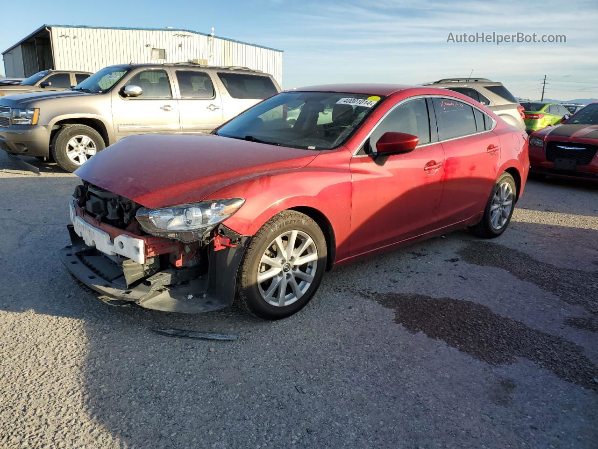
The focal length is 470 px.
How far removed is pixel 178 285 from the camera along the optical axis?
306 centimetres

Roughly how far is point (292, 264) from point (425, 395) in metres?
1.23

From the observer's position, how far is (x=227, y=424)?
235 cm

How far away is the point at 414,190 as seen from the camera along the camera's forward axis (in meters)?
4.11

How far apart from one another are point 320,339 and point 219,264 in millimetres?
845

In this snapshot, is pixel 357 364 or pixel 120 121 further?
pixel 120 121

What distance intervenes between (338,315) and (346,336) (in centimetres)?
30

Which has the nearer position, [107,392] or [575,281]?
[107,392]

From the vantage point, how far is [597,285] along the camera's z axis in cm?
429

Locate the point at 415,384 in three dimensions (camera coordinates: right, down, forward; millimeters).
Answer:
(676, 925, 2750)

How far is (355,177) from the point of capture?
3623 millimetres

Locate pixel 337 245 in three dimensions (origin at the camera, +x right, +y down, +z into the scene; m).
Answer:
(0.29, 0.16, 3.62)

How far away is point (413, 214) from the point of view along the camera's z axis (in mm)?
4207

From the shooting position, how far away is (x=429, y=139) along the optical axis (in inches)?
170

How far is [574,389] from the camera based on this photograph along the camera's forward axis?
9.10 feet

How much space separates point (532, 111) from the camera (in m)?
17.1

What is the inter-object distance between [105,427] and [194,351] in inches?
29.3

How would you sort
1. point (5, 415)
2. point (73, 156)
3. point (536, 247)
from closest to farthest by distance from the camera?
1. point (5, 415)
2. point (536, 247)
3. point (73, 156)

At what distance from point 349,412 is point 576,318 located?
2224 mm

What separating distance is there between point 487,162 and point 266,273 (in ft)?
9.74

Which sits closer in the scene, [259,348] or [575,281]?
[259,348]

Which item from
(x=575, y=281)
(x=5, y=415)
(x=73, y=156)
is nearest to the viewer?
(x=5, y=415)

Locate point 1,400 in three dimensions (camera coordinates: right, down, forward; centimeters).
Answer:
(-154, 91, 245)
